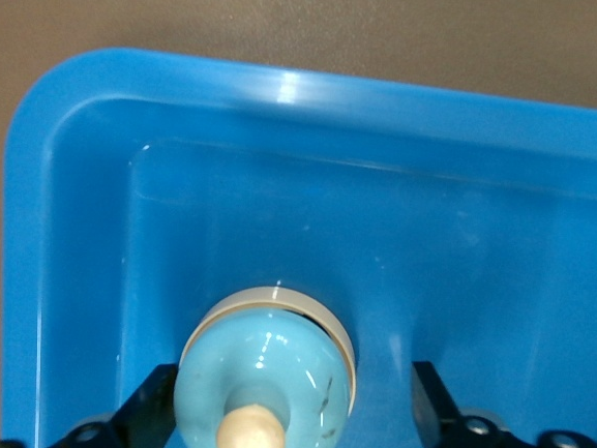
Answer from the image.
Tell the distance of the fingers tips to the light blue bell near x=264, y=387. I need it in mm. 47
